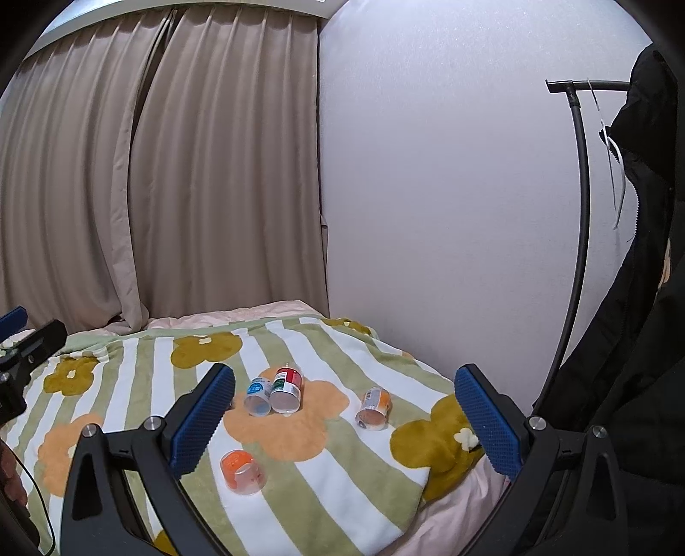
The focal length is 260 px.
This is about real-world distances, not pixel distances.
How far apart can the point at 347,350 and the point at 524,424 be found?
666mm

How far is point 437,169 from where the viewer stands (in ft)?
2.24

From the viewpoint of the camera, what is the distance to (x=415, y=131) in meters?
0.72

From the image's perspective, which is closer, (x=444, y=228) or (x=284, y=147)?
(x=444, y=228)

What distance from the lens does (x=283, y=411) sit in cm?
49.5

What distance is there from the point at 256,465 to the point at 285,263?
1.03 metres

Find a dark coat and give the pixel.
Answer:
[634,342]

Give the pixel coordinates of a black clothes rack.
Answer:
(585,214)

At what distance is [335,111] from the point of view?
1.09 metres

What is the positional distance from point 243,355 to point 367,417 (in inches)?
16.54

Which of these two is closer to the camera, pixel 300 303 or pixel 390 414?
pixel 390 414

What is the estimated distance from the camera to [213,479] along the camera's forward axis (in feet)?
1.02

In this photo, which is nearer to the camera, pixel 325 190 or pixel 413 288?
pixel 413 288

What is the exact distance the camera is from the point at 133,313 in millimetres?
777

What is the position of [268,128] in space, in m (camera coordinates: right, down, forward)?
(-0.387, -0.862, 1.162)

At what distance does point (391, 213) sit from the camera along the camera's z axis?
88.8cm

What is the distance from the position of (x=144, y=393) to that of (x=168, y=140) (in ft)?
3.77

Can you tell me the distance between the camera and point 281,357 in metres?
0.70

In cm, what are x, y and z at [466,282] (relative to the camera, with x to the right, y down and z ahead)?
(34.3, -2.4, 66.7)
